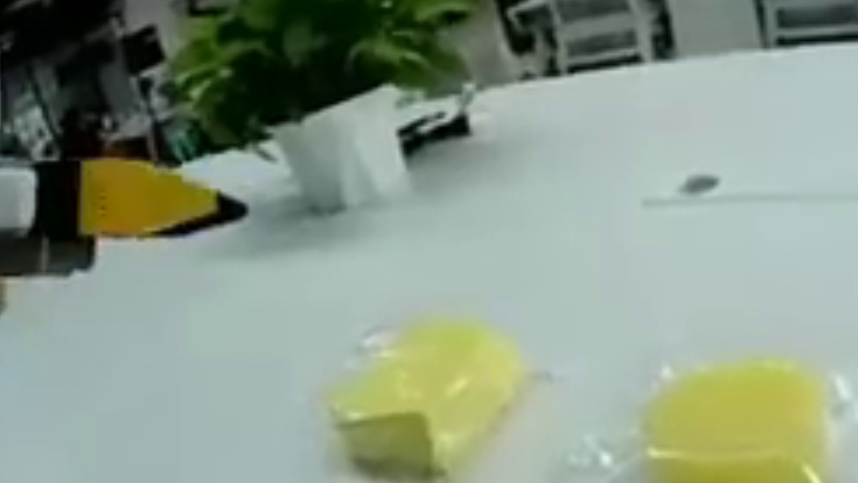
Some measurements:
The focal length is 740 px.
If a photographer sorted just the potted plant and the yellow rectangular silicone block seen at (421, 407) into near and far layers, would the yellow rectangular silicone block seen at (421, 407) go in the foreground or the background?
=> The foreground
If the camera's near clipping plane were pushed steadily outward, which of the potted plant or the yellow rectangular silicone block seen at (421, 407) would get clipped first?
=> The yellow rectangular silicone block
